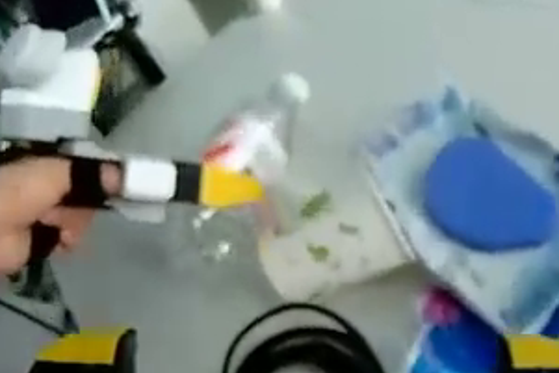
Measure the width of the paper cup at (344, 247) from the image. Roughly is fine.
4 centimeters.

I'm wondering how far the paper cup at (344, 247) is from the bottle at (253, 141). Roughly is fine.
11 centimeters.

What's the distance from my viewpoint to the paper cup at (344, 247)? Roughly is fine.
22 centimeters.

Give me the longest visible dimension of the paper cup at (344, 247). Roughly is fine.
8 centimeters.

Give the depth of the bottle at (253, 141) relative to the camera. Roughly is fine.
29 centimeters.

